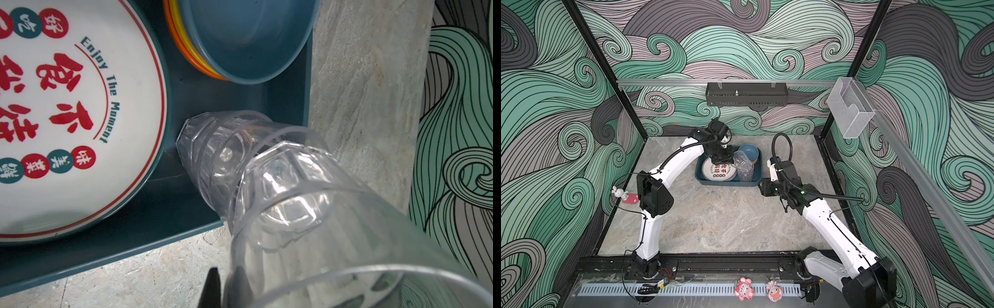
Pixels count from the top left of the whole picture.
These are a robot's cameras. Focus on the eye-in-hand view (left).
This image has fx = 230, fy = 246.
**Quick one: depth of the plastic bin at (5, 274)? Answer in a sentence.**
In this image, the depth of the plastic bin at (5, 274) is roughly 14.2 centimetres.

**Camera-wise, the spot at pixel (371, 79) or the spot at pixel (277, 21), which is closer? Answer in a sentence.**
Comparing how far the spot at pixel (371, 79) and the spot at pixel (277, 21) are from the camera, the nearer is the spot at pixel (277, 21).

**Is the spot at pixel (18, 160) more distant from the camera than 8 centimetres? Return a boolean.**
true

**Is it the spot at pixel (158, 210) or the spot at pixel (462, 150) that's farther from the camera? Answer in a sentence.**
Of the spot at pixel (158, 210) and the spot at pixel (462, 150), the one with the larger depth is the spot at pixel (462, 150).

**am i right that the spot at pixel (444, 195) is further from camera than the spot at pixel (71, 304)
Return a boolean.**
true

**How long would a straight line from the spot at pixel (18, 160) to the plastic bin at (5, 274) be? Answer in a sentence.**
Measured point to point, the spot at pixel (18, 160) and the plastic bin at (5, 274) are 7.4 centimetres apart.

